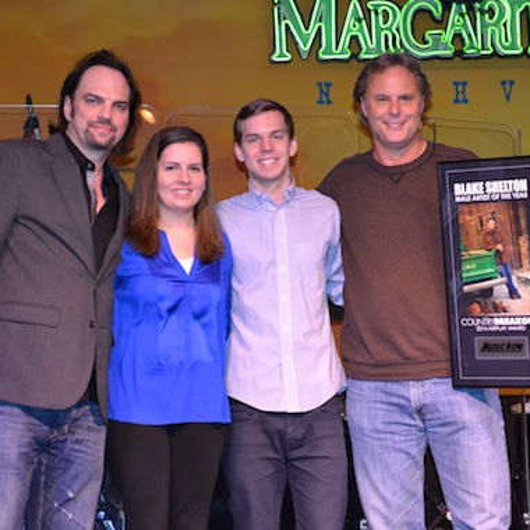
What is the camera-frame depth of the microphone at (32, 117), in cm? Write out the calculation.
Opposite edges: (29, 93), (32, 138)
Actual span across the view ≈ 18.2 cm
Span in the image = √((32 − 29)² + (138 − 93)²) = 45 px
Focal length ≈ 880 px
Depth = focal length × actual span / span in the image = 880 × 18.2 / 45 = 355.9 cm
